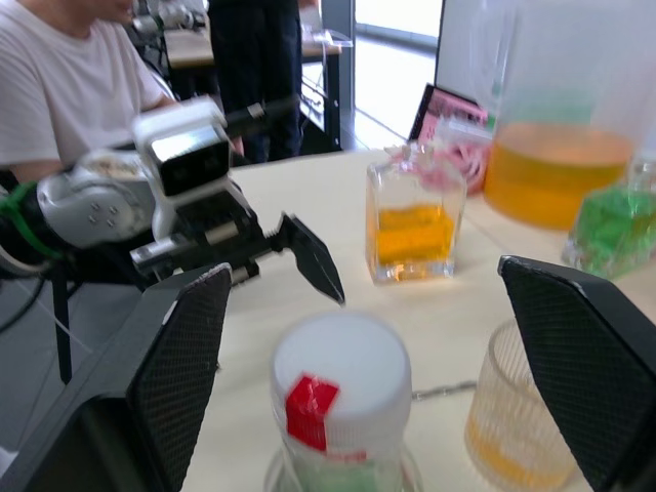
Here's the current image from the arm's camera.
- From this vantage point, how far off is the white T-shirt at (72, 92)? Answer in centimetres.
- Estimated at 85.4 centimetres.
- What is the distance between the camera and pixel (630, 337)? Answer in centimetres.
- About 6.2 centimetres.
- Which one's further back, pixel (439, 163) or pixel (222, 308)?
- It's pixel (439, 163).
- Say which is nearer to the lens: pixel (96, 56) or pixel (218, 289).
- That's pixel (218, 289).
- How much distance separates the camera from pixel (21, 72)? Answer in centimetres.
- About 75.6 centimetres from the camera.
